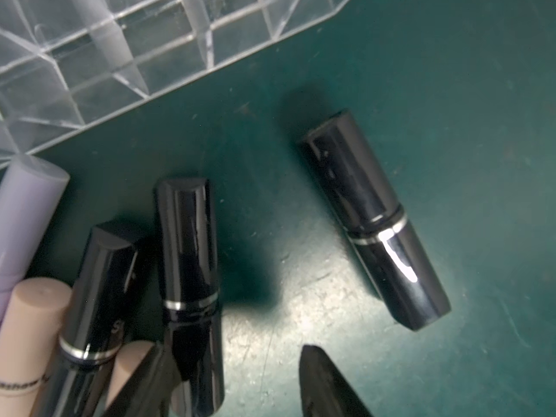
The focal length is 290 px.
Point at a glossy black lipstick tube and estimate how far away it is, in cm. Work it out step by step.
Position in the image: (334, 148)
Opposite edges: (322, 124), (429, 323)
Span in the image = sqrt((429 - 322)**2 + (323 - 124)**2) = 226 px
Actual span ~ 7.2 cm
Distance = focal length * actual span / span in the image = 290 * 7.2 / 226 = 9.2 cm
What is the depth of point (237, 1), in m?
0.096
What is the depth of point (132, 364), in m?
0.102
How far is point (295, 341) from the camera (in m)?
0.117
